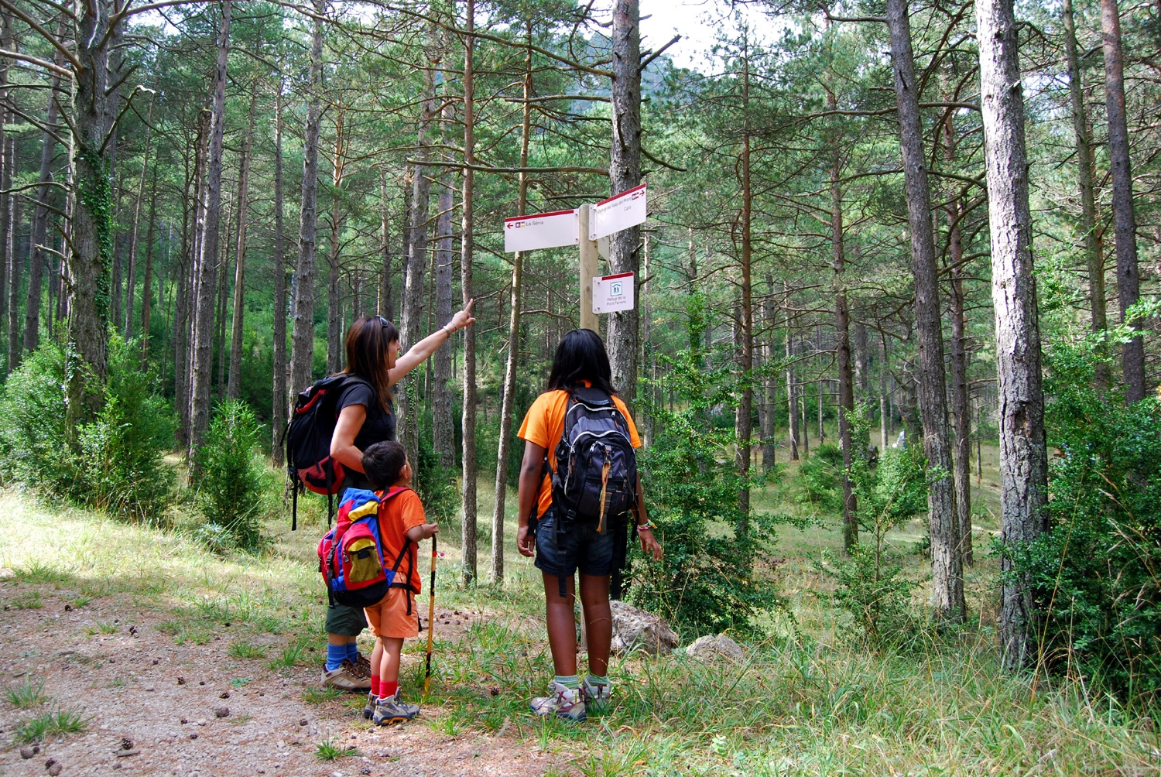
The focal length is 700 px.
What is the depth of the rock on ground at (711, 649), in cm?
432.4
